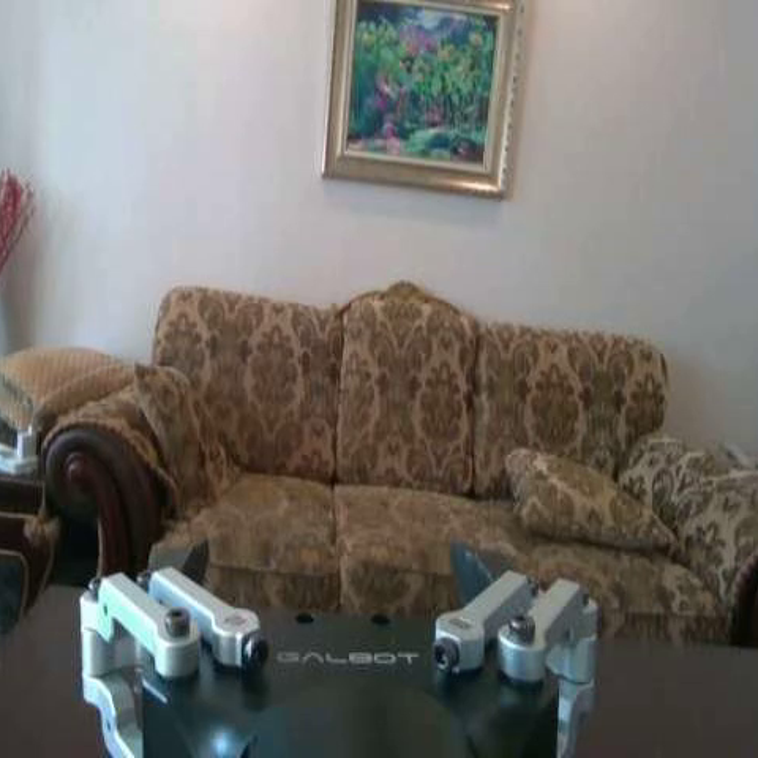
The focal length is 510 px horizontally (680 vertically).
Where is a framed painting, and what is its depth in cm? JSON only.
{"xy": [422, 90], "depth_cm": 216.3}
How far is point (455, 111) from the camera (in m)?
2.172
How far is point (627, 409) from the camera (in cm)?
195.3
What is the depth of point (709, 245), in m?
2.201
